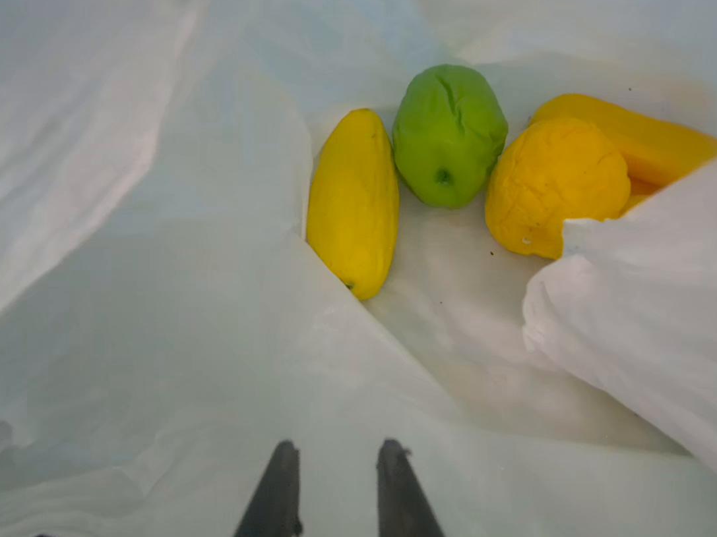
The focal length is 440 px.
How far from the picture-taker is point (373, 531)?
20.9 centimetres

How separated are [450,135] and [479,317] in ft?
0.32

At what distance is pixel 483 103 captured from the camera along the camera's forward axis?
0.844 ft

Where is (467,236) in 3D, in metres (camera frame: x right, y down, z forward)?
(0.070, -0.021, 0.285)

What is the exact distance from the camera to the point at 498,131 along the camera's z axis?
261 mm

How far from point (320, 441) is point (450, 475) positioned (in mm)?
61

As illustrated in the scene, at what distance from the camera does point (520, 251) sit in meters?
0.27

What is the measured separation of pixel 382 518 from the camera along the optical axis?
86 mm

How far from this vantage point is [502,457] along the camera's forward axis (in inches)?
8.75

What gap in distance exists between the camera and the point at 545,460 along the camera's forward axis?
0.725ft

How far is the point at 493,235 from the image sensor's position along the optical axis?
0.27 metres

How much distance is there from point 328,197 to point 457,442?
0.433 ft

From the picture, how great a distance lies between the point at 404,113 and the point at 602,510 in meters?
0.21

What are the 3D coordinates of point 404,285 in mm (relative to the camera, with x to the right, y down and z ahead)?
(27, 8, 270)

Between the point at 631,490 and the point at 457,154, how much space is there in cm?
16.9

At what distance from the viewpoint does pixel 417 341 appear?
0.827ft

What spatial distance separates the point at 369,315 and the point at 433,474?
0.08 m

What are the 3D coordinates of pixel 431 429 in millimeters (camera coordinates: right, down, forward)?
(35, 72, 229)
